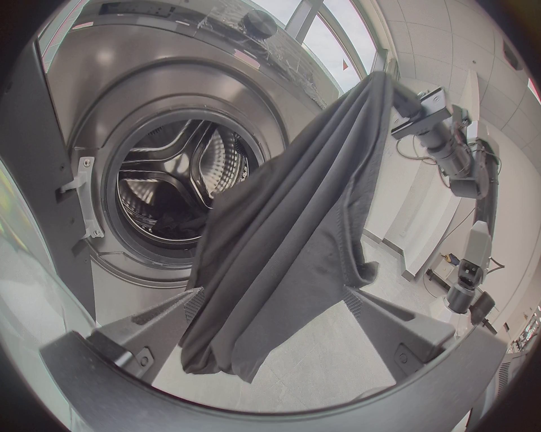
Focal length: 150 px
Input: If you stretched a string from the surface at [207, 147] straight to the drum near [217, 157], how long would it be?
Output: approximately 0.063 metres
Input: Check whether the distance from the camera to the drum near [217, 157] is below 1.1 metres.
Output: yes
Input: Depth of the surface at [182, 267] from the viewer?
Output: approximately 0.295 metres
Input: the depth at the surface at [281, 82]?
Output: approximately 0.211 metres
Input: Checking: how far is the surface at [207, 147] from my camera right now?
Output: approximately 0.470 metres
